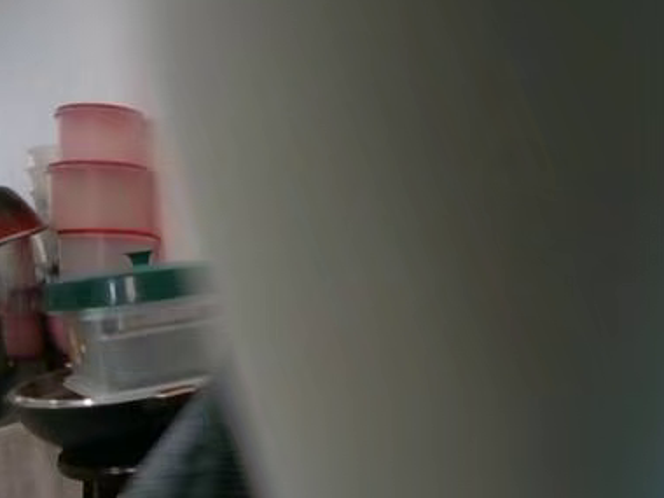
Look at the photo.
Question: Please report how much more distance separates the camera from the surface at 117,306 than from the surface at 289,357. Use inches. Use a full sentence.
Answer: The camera's distance to the surface at 117,306 is greater than its distance to the surface at 289,357 by 39.2 inches.

Question: Looking at this photo, what's the depth of the blurred leg at 539,255 in inches? Use a full sentence.
Answer: In this image, the depth of the blurred leg at 539,255 is roughly 2.7 inches.

Question: Estimate the distance from the camera to the surface at 327,222. Use inches. Use a full sentence.
Answer: From the lens, the surface at 327,222 is about 3.2 inches away.

Question: How far away from the viewer does the surface at 612,366 sit in inches? Use a full sentence.
Answer: The surface at 612,366 has a depth from the camera of 2.7 inches.

Question: Tell me: the surface at 584,320 or the surface at 299,103, which is nearer the camera? Use a full sentence.
Answer: Comparing the surface at 584,320 and the surface at 299,103, the smaller distance from the camera belongs to the surface at 584,320.

Question: is the surface at 315,23 further away than 2 inches from cam
(yes/no)
Answer: Yes.

